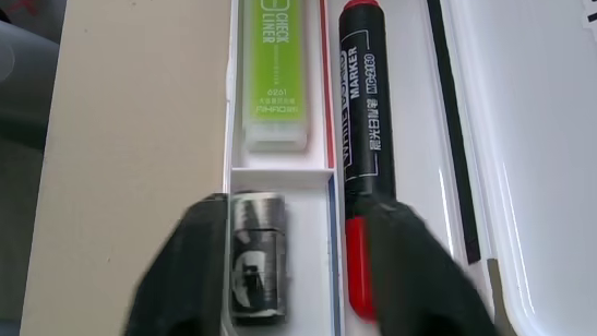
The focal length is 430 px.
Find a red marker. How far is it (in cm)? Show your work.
Pixel: (365, 156)
Opposite edges: (343, 160), (393, 158)
Span in the image = √((393 - 343)² + (160 - 158)²) = 50 px
Real span ≈ 1.7 cm
Depth = focal length · real span / span in the image = 430 · 1.7 / 50 = 14.6 cm
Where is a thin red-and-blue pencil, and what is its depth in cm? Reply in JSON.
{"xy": [333, 251], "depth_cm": 14.8}
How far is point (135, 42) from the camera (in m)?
0.180
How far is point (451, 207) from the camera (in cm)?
15.2
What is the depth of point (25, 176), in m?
0.929
